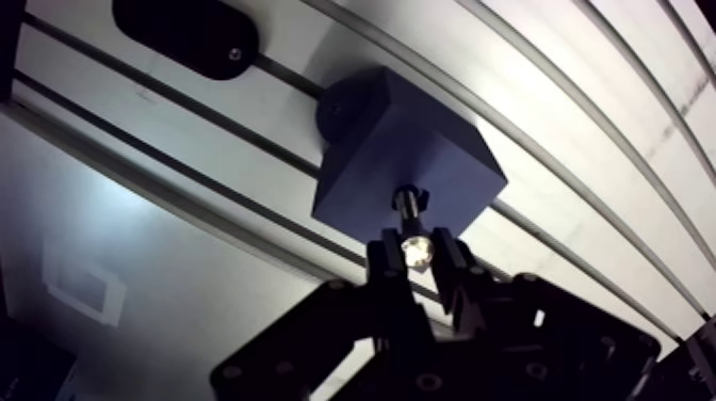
> what depth is pixel <293, 297> at
In centimetres, please. Round it. Number only.
33
> Find the real distance, not the image one, between pixel <652, 183> and pixel <293, 297>. In centimetres, please. Round it. Number only.
32
> Which one is deeper in the image, pixel <652, 183> or pixel <628, 27>?
pixel <652, 183>
> the depth at pixel <668, 111> (centimetres)? Round it. Number only.
24
> Camera distance of pixel <13, 79> (centimetres)? Round it. Number only.
24
> What's the depth to pixel <88, 32> (centimetres)? Round it. Number only.
22
